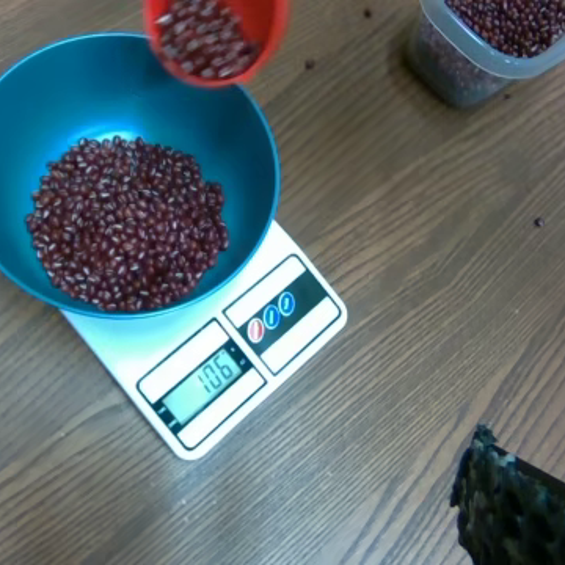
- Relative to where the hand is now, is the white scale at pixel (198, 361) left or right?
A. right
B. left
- B
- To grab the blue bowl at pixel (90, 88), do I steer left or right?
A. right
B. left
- B
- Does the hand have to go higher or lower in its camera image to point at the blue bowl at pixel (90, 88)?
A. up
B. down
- A
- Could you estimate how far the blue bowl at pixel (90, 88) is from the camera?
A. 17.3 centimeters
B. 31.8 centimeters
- B
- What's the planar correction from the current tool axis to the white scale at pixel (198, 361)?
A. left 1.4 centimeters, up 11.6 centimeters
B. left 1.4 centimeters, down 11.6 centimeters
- B
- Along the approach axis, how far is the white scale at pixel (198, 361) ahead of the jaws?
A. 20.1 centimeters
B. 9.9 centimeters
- A
